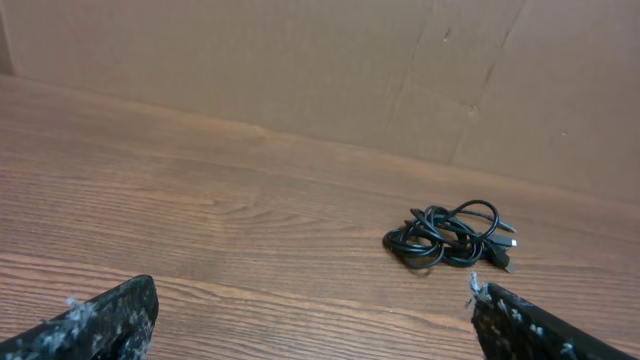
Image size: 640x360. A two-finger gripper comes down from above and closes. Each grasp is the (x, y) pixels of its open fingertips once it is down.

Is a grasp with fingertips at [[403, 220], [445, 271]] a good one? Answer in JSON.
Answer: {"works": true}

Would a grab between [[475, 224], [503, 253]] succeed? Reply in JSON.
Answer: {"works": true}

